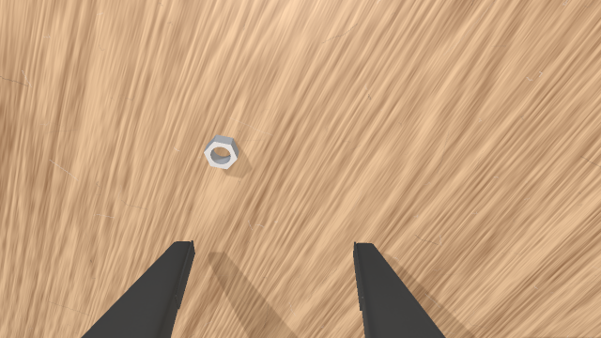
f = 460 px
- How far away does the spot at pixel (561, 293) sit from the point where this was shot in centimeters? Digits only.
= 19.0
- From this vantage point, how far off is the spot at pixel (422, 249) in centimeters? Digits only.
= 17.8
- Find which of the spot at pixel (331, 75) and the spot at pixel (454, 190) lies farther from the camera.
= spot at pixel (454, 190)
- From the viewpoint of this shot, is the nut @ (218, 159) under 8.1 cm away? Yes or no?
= No.
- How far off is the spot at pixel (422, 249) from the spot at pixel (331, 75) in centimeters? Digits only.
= 8.0
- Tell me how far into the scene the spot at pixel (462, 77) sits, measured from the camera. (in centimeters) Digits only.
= 14.0
